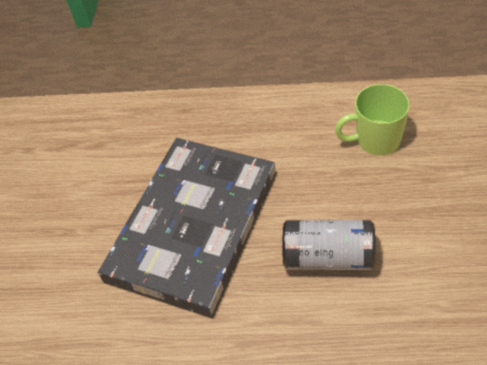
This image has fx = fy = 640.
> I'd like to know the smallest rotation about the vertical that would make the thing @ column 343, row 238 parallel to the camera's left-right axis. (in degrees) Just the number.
5
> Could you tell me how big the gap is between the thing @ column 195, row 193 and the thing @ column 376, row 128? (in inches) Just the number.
4
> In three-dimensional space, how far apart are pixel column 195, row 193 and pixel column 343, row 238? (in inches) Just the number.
9
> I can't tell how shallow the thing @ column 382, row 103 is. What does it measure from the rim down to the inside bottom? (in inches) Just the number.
3
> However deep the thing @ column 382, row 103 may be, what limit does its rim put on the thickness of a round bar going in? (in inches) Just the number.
3
